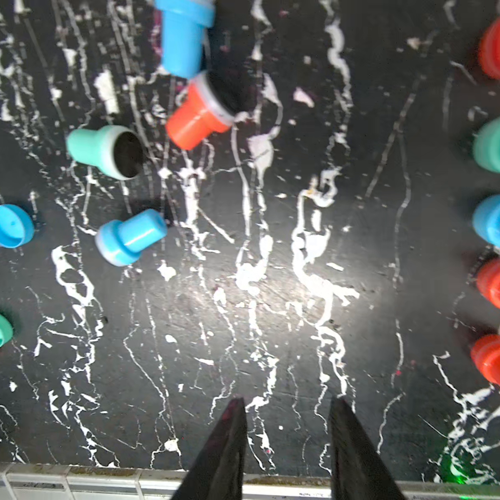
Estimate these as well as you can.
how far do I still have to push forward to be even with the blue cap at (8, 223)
About 111 mm along the axis.
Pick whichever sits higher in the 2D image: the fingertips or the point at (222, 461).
The fingertips are higher in the 2D image.
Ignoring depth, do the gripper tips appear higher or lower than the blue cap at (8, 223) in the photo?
In the photo, the gripper tips appear lower than the blue cap at (8, 223).
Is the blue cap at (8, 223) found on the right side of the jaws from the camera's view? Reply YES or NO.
NO
